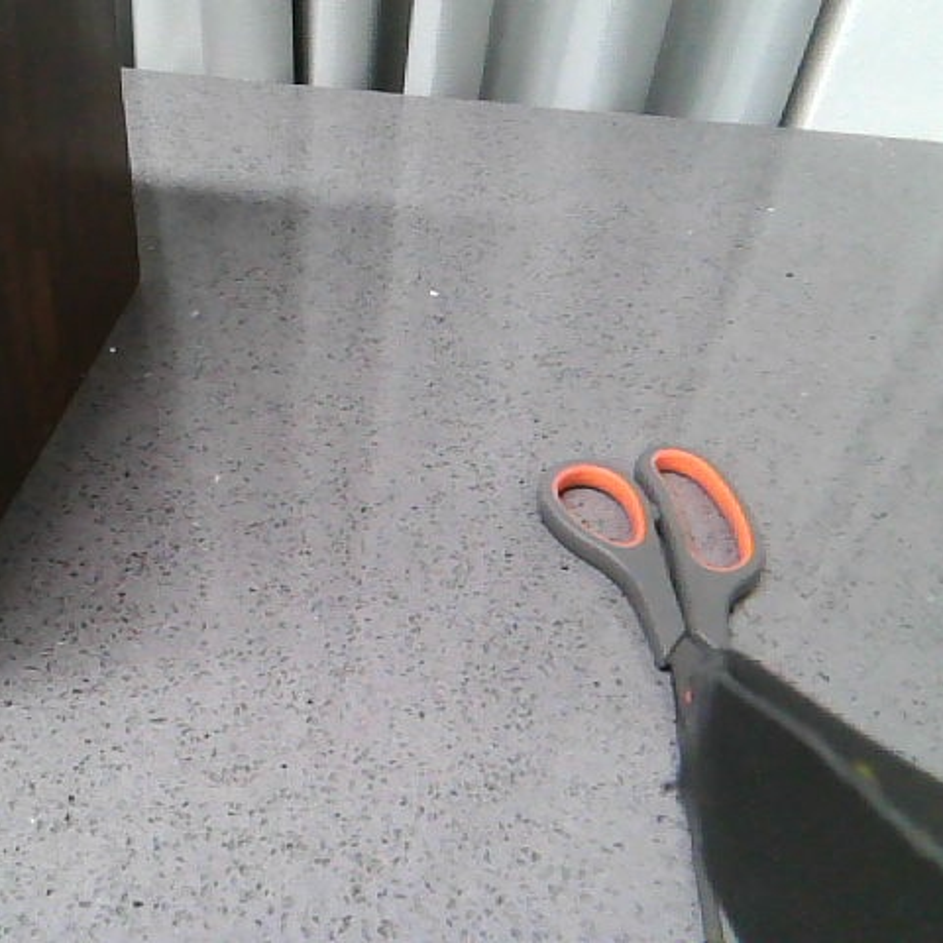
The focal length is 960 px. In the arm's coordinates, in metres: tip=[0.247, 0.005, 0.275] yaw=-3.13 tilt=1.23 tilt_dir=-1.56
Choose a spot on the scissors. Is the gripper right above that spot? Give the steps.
Scissors: pixel (680, 594)
Where the gripper would land: below the picture
Offset right in the picture: about 0.119 m
Offset up in the picture: about 0.151 m
Picture right, in the arm's axes = (cos(yaw), sin(yaw)) = (cos(-3.13), sin(-3.13)) = (-1.000, -0.012)
Picture up, in the arm's axes = (-sin(yaw), cos(yaw)) = (0.012, -1.000)
Move = offset right * picture right + offset up * picture up = 0.119 * (-1.000, -0.012) + 0.151 * (0.012, -1.000) = (-0.117, -0.152) m
New position = tip + move = (0.247, 0.005) + (-0.117, -0.152) = (0.130, -0.147) m
Distance to move = sqrt((-0.117)^2 + (-0.152)^2) = 0.192 m
Lined up (within 0.02 m)? 0.192 >= 0.02, so no
